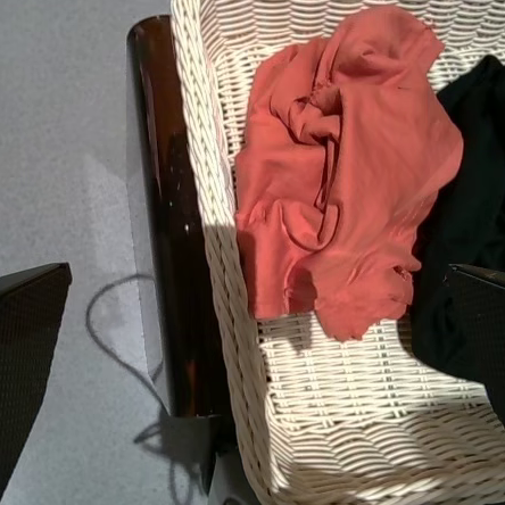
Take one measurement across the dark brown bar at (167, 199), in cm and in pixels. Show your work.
True size ≈ 26.8 cm
Opposite edges: (140, 21), (202, 416)
Size in the image = √((202 - 140)² + (416 - 21)²) = 400 px
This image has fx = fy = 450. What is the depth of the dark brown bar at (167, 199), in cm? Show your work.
Depth = focal length · true size / size in the image = 450 · 26.8 / 400 = 30.1 cm
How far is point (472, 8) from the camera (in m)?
0.31
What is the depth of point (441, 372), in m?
0.27
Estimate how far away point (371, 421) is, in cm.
27.4
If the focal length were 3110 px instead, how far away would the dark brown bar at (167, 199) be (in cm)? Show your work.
Depth = focal length · true size / size in the image = 3110 · 26.8 / 400 = 208.4 cm
